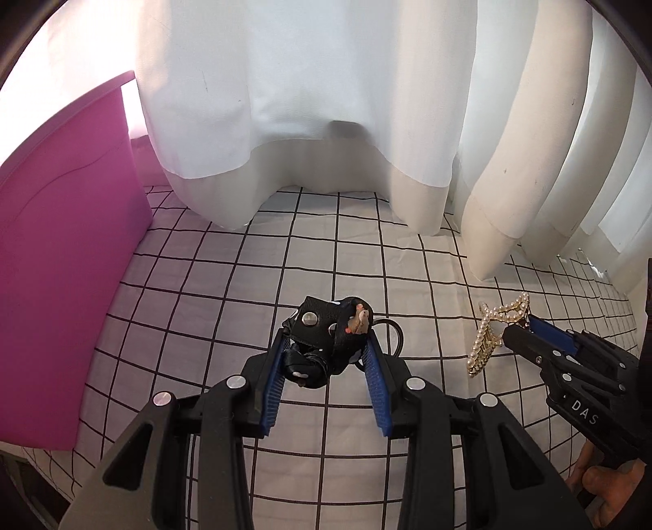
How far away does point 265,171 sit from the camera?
26.4 centimetres

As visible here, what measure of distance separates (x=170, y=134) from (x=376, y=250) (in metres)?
0.230

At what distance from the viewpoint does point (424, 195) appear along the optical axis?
22.6 cm

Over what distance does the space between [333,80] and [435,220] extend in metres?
0.188

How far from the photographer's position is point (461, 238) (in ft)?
0.891

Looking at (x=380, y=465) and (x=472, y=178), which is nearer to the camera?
(x=380, y=465)

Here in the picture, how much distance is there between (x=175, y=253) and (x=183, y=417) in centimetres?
21.1

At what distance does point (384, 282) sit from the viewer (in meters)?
0.227

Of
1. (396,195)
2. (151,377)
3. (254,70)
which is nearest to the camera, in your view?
(151,377)

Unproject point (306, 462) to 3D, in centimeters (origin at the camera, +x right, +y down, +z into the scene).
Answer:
(-1.4, 12.9, 13.4)

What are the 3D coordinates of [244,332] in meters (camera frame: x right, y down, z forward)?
(-0.065, 0.048, 0.188)

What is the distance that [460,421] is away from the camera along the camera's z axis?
6.2 centimetres

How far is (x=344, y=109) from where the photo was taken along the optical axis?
232 millimetres

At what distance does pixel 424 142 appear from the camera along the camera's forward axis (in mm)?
182

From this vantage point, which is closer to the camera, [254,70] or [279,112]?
[254,70]

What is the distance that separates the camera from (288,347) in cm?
10.8
